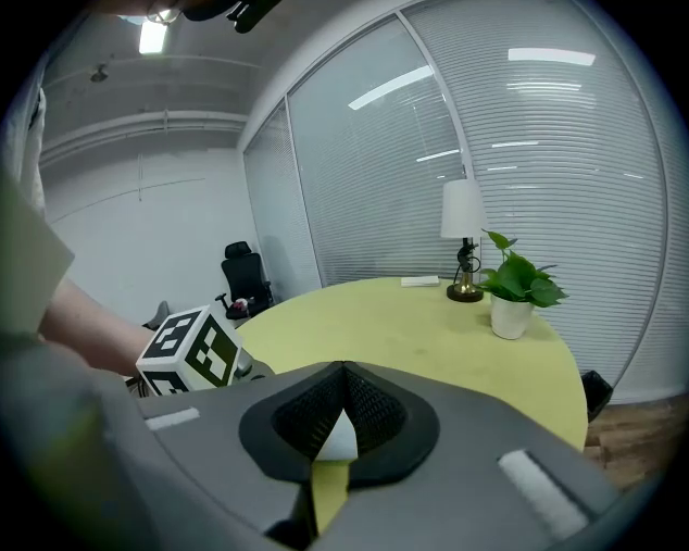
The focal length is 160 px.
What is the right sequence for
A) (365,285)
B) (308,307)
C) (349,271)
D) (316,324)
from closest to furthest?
(316,324) < (308,307) < (365,285) < (349,271)

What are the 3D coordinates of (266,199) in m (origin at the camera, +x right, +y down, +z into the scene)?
(-0.824, -0.809, 1.561)

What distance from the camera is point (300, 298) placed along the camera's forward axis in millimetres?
794

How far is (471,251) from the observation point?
452mm

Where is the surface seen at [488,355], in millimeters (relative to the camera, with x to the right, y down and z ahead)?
(281, 157, 240)

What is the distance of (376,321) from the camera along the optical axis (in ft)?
1.53

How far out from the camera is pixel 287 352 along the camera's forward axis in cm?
38.4

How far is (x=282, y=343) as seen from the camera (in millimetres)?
425

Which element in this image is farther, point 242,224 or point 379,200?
point 242,224

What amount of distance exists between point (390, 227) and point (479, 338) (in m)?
0.68

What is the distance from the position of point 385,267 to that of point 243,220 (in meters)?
2.00

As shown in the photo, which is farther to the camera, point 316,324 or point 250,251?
point 250,251

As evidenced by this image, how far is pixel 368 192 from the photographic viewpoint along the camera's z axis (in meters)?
0.86

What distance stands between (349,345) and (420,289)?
0.40 metres

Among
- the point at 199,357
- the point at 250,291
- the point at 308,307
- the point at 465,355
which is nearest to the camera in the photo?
the point at 199,357

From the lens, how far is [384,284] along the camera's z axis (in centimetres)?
77.9

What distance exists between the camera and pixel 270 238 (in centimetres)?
174.3

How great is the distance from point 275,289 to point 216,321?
2.08m

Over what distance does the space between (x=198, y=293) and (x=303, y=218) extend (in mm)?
1641

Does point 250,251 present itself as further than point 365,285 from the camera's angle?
Yes

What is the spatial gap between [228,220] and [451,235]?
7.697 ft

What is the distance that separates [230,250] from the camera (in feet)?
5.91

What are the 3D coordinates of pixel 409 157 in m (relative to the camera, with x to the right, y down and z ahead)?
(0.309, -0.569, 0.659)
